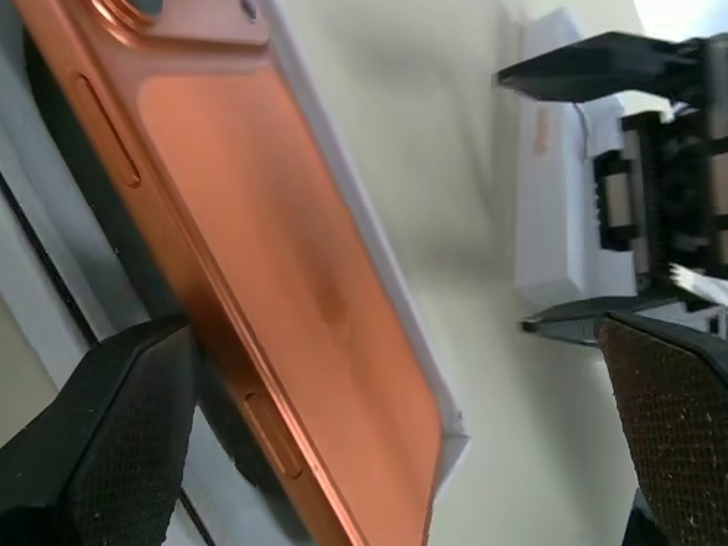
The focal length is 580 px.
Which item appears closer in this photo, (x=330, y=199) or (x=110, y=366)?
(x=110, y=366)

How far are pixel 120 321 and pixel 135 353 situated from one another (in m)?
0.048

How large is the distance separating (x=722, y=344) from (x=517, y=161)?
24.7cm

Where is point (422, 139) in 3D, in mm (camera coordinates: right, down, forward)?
(25, -55, 241)

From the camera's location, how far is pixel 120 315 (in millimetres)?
118

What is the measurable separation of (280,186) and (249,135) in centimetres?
1.3

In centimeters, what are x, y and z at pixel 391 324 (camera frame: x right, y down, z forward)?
(0.8, 1.4, 15.9)

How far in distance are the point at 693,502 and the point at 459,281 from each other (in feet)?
0.547

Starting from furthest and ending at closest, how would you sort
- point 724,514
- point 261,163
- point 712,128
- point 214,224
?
point 712,128 > point 261,163 > point 214,224 > point 724,514

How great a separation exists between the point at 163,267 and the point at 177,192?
1.2cm

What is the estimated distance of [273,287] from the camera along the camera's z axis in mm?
106

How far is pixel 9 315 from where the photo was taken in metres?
0.104

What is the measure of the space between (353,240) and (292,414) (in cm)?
6.9

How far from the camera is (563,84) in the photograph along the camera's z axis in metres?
0.184

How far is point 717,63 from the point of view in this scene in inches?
7.32

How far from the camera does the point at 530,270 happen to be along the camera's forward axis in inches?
10.86

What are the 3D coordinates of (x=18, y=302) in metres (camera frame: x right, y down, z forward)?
(-0.064, 0.005, 0.105)

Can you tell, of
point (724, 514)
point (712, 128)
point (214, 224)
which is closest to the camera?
point (724, 514)

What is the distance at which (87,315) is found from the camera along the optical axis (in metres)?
0.113

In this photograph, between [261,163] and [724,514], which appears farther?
[261,163]

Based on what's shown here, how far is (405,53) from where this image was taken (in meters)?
0.246

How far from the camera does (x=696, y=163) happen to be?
0.196 metres

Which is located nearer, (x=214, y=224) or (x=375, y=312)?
(x=214, y=224)
